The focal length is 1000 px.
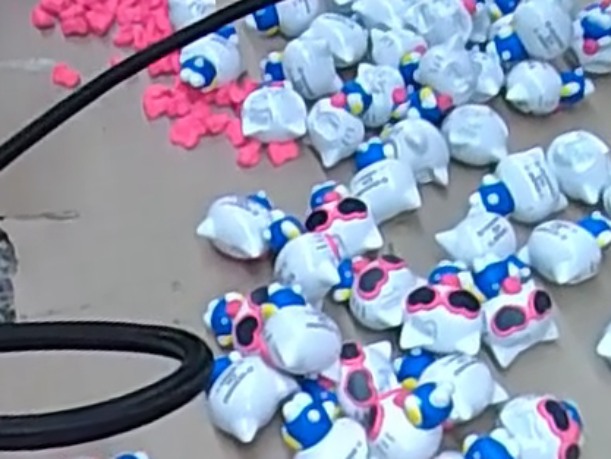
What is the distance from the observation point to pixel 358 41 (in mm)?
423

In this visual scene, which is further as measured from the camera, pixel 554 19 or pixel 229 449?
pixel 554 19

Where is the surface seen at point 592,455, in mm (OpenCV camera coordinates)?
(90, 71, 322)

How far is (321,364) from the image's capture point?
1.019 ft

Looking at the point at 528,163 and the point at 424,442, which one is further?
the point at 528,163

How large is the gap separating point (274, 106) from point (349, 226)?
66 mm

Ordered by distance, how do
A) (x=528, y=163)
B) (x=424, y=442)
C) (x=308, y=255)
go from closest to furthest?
(x=424, y=442) < (x=308, y=255) < (x=528, y=163)

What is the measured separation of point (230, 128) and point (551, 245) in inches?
5.34

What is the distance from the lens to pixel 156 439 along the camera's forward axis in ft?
1.054

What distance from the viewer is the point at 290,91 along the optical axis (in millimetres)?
401

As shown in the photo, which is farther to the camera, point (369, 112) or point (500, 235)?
point (369, 112)

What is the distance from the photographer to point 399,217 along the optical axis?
14.96 inches

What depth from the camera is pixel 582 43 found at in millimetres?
413

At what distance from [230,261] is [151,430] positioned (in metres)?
0.072

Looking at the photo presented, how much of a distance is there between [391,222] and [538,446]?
10.8cm

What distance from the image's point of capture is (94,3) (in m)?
0.454

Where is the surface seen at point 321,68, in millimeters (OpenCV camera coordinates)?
(6, -65, 407)

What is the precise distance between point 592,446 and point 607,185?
0.102 metres

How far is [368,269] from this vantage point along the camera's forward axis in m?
0.342

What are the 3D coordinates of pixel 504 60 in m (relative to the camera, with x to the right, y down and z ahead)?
(0.081, -0.068, 0.412)

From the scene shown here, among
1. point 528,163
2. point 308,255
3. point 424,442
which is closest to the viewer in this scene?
point 424,442

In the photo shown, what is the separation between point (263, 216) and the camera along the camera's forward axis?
0.354 m

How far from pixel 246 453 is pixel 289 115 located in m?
0.139
